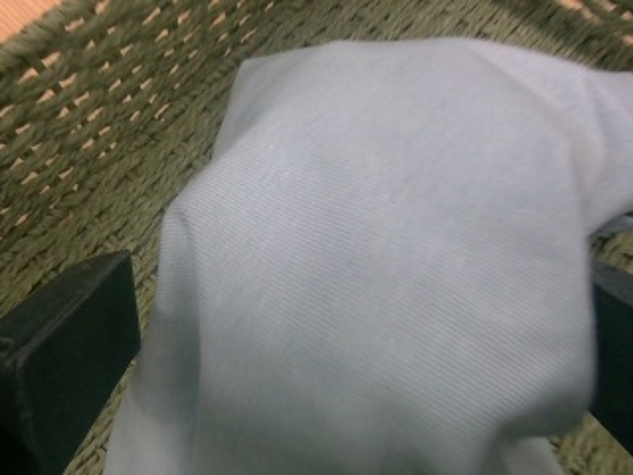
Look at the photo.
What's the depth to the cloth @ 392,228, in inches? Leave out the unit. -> 3
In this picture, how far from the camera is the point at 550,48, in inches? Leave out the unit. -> 8
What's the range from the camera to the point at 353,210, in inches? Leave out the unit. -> 3
